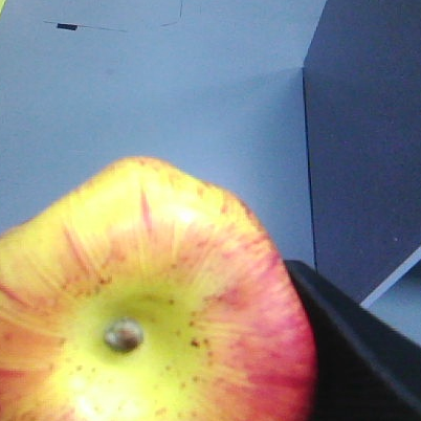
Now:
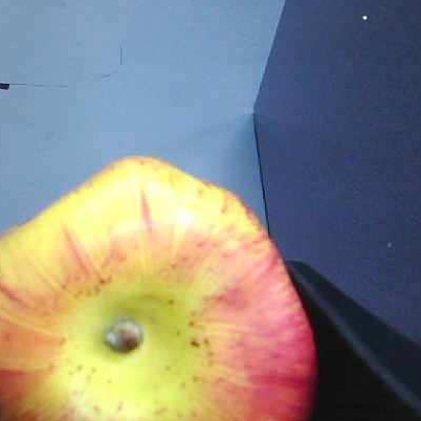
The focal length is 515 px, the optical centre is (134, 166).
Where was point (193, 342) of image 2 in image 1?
moved
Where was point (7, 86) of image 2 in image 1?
[75, 27]
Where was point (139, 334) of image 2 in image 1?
moved
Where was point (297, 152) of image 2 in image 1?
[344, 86]
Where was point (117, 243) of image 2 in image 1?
moved
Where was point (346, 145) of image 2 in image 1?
[391, 61]
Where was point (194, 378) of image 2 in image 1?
moved
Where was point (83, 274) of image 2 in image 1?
moved
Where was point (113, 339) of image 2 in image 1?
moved
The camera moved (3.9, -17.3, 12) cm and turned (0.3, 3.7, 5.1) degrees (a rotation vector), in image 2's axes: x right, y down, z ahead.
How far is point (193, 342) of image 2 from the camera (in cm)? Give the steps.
Match in image 1: it moved, so can't triangulate
Estimated depth ≈ 9.9 cm
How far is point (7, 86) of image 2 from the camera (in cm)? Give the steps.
Match in image 1: (75, 27)
Lens distortion: small
Without the rotation = (75, 27) rotated by (-0.3, -3.7, -5.1) degrees = (29, 36)
Shift in y = 36 - 86 = -50 px
Pixels from centre = 36 - 166 = -130 px
Depth = (focal length × move down - pixels from centre × move ahead) / shift = (515 × (-17.3) - (-130) × 12) / (-50) = (-8909.5 - (-1560)) / (-50) = -7349.5 / (-50) = 147.0 cm
